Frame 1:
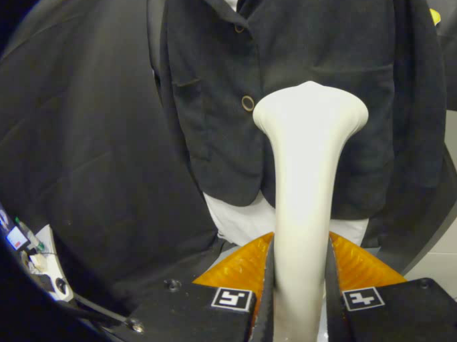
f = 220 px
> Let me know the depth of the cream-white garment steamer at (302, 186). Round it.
~12 cm
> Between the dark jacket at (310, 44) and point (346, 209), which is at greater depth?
point (346, 209)
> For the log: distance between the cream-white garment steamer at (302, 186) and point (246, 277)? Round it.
~7 cm
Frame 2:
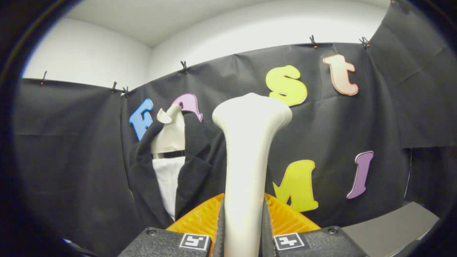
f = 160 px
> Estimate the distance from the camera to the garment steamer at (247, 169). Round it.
~11 cm
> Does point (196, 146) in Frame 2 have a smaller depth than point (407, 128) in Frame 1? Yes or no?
no
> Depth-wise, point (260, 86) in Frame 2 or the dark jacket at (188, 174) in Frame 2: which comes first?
the dark jacket at (188, 174) in Frame 2
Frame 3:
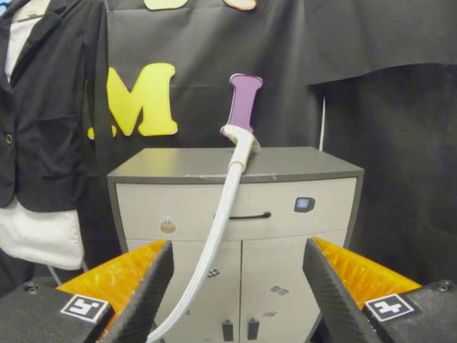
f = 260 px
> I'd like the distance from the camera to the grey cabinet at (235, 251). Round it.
~51 cm
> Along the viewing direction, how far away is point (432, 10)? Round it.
~32 cm
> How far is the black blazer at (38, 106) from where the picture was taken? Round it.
~45 cm
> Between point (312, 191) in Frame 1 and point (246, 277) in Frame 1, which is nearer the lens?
point (246, 277) in Frame 1
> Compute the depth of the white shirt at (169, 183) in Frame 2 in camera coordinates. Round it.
~31 cm
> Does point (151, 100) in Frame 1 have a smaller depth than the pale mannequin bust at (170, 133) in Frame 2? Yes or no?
no
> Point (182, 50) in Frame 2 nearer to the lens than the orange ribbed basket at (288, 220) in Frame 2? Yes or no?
no
